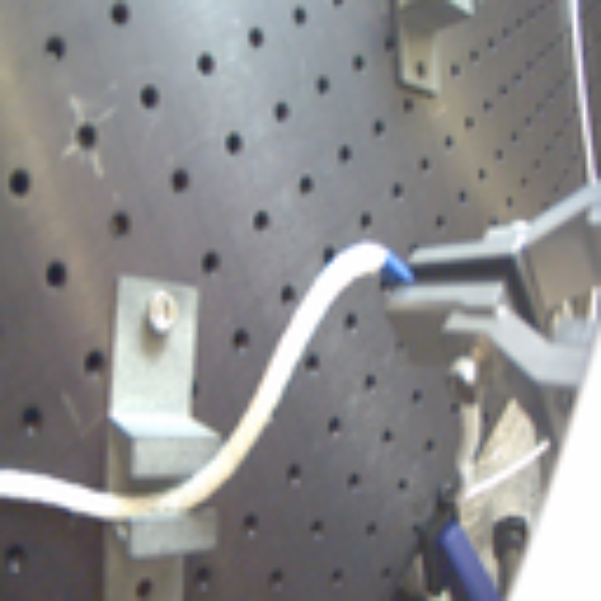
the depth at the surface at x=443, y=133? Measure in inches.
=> Approx. 10.0 inches
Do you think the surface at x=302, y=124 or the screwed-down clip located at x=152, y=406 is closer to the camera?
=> The screwed-down clip located at x=152, y=406
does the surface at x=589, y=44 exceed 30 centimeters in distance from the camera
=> Yes
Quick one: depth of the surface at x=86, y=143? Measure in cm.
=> Approx. 15.8 centimeters
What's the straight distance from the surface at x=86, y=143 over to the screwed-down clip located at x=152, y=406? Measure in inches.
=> Approx. 2.9 inches
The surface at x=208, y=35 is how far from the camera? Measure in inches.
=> Approx. 6.7 inches
